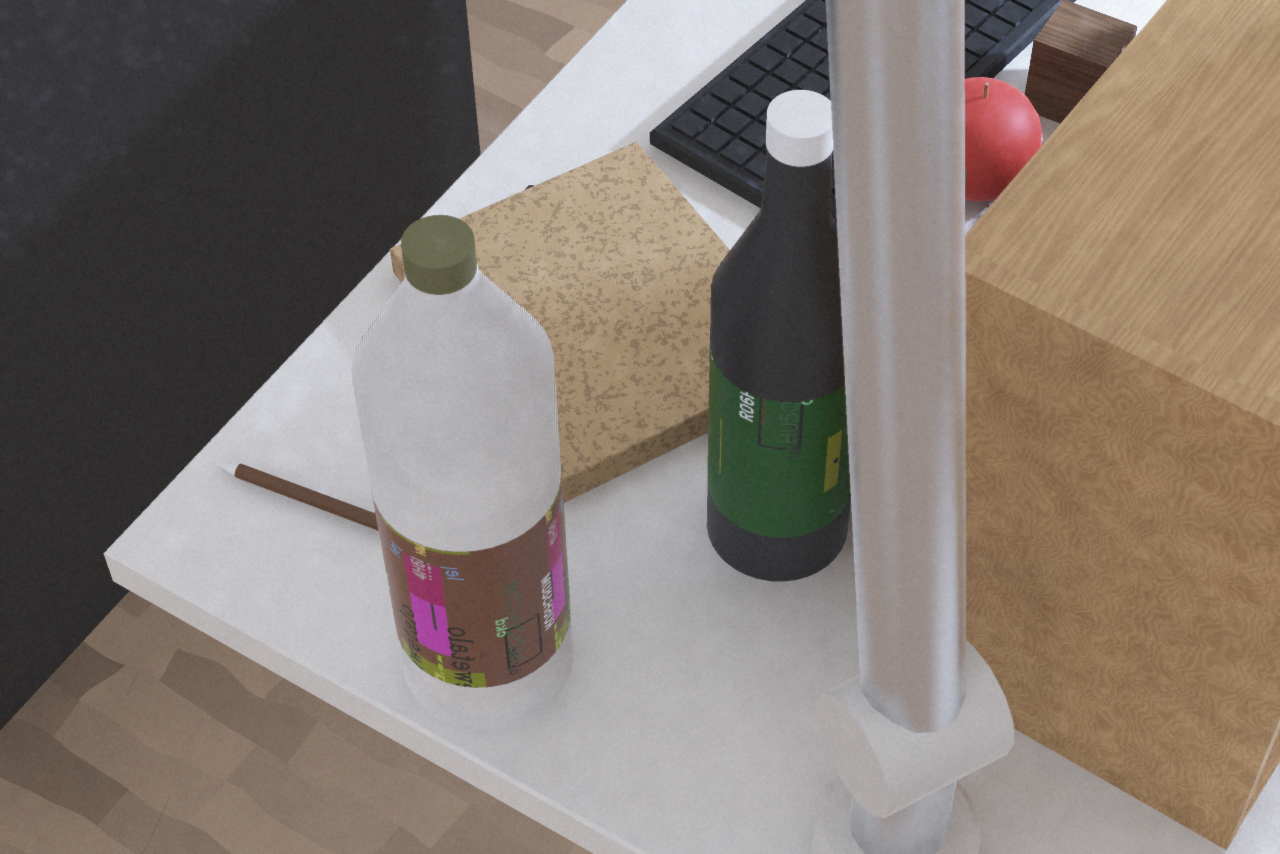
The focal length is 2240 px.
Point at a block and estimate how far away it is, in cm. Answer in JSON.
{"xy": [1072, 57], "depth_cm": 134.9}
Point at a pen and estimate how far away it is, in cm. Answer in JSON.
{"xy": [301, 494], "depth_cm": 121.1}
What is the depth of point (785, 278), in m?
1.018
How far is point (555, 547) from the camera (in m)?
1.049
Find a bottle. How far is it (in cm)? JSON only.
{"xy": [467, 485], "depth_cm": 96.8}
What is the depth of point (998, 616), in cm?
106.6
